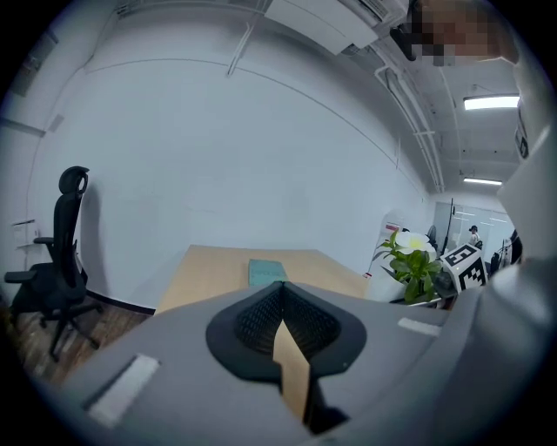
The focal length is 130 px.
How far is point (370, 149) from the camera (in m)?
1.285
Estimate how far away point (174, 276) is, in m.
0.411
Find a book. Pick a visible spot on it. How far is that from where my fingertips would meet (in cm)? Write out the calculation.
Where the fingertips would meet: at (287, 282), depth ~ 11.0 cm
Book: at (265, 272), depth ~ 55.7 cm
Forward = object depth - fingertip depth = 55.7 - 11.0 = 44.7 cm
Right of the fingertips ~ -6.4 cm
Down from the fingertips ~ 17.0 cm
Straight-line distance = sqrt(forward**2 + right**2 + down**2) = sqrt(44.7**2 + (-6.4)**2 + 17.0**2) = 48.2 cm
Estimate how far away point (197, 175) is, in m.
0.720
